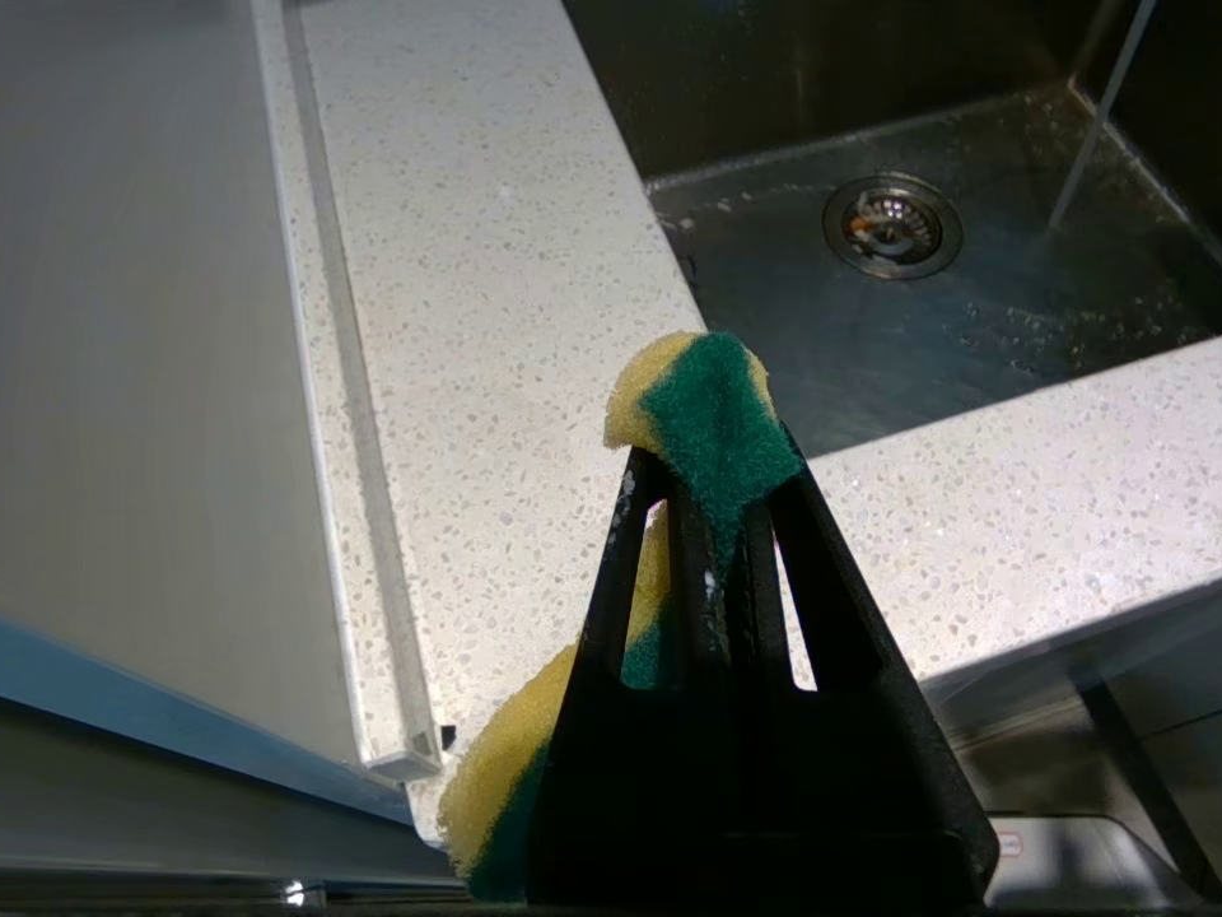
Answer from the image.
The round drain located at [894, 231] measures 11.4 cm across.
The depth of the round drain located at [894, 231] is 67.9 cm.
